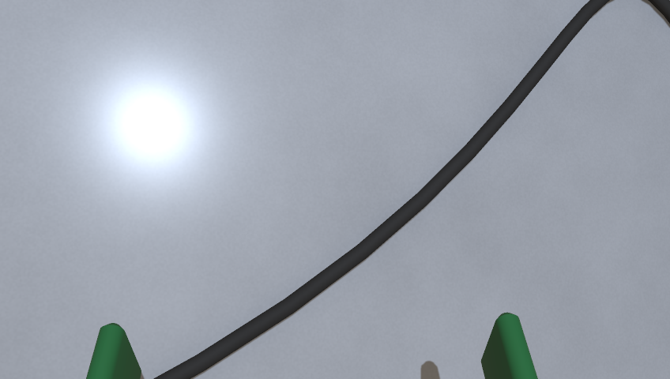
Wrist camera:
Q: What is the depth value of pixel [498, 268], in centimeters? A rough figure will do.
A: approx. 18 cm
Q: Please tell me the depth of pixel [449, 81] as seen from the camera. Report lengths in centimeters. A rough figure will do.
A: approx. 18 cm
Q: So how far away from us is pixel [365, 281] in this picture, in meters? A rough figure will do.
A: approx. 0.16 m
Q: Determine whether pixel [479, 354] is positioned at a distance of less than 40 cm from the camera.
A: yes
